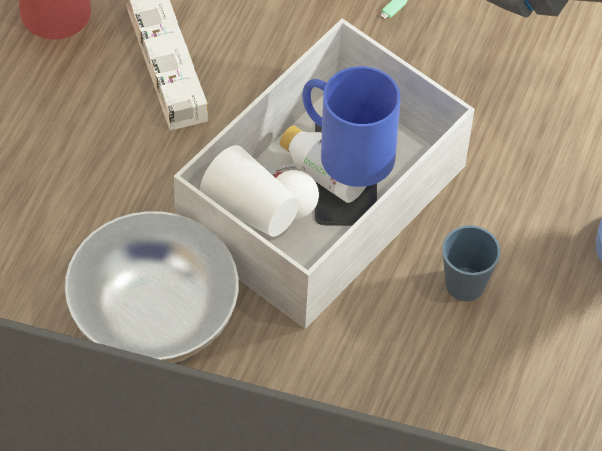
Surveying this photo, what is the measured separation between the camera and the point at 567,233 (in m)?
2.659

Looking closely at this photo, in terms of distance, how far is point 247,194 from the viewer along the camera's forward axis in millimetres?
2515

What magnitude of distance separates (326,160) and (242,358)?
25.1cm

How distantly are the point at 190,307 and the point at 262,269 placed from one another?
0.101 metres

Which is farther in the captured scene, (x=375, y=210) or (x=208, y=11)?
(x=208, y=11)

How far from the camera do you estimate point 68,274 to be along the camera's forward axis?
2.530 metres

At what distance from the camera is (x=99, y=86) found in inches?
108.40

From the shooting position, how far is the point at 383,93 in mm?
2583

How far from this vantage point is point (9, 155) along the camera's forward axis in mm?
2695

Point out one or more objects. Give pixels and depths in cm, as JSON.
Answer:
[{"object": "bowl", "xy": [152, 286], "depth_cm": 260.0}]

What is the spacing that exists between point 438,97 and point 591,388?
0.386 m

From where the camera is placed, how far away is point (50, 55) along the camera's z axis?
2.777m

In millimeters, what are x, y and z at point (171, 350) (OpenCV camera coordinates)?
(-147, 142, 2548)

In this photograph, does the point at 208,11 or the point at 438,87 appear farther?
the point at 208,11

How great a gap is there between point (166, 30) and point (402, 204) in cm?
38.8

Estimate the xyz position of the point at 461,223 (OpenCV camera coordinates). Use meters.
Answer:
(0.191, -0.002, 2.662)

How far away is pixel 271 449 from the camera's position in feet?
6.699
